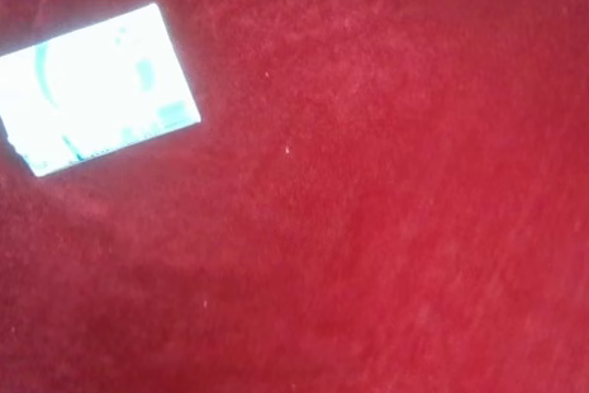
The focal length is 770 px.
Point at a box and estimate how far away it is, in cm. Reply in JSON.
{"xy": [89, 89], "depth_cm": 45.9}
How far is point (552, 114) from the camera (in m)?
0.489
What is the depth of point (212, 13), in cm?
53.8
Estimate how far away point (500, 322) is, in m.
0.428
